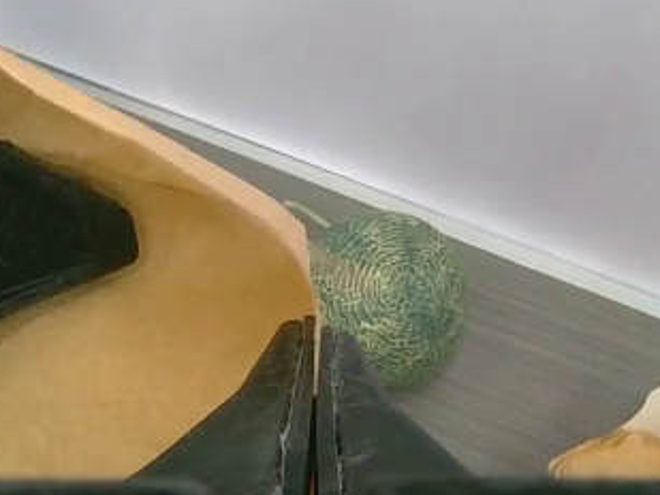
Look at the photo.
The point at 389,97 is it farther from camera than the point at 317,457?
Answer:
yes
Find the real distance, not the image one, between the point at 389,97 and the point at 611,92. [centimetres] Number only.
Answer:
17.4
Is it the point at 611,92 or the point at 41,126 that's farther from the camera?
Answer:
point at 611,92
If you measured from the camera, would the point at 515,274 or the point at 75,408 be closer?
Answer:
point at 75,408
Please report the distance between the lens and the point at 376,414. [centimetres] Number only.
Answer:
10.1
